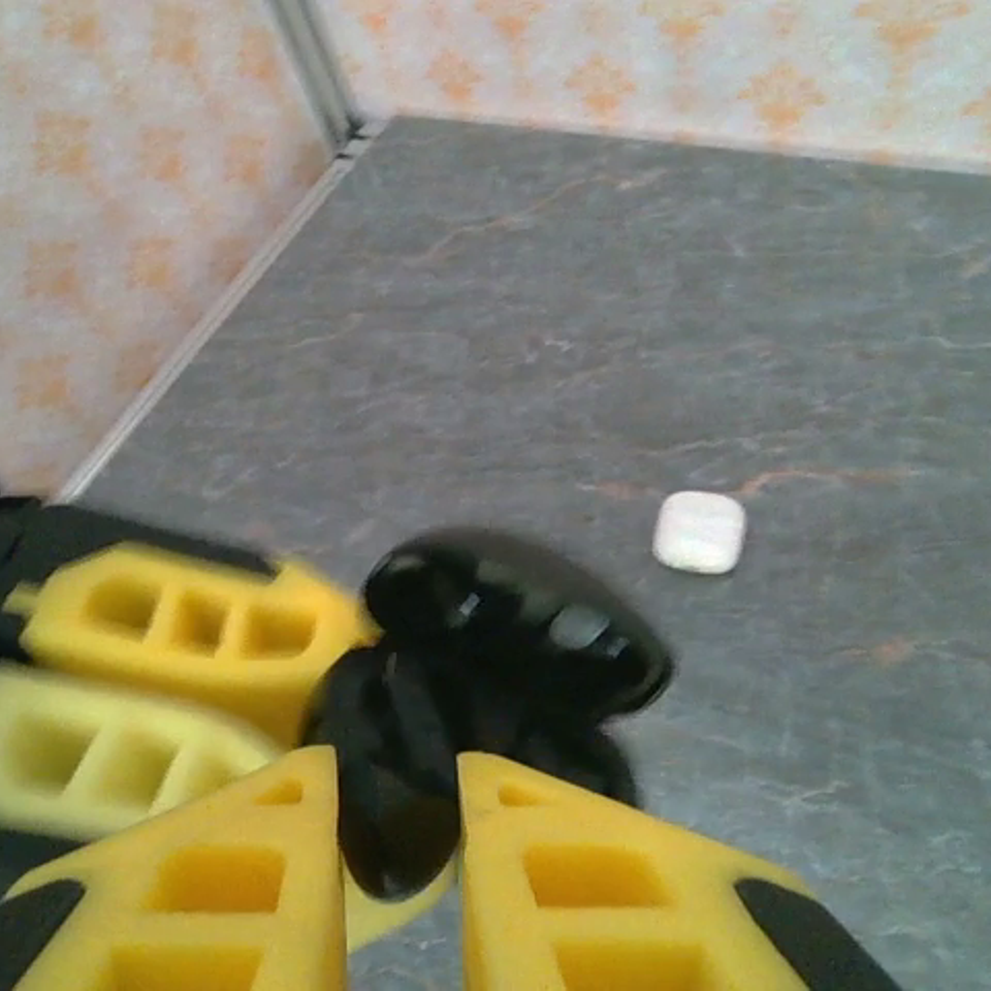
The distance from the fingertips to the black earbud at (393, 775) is 3 millimeters.
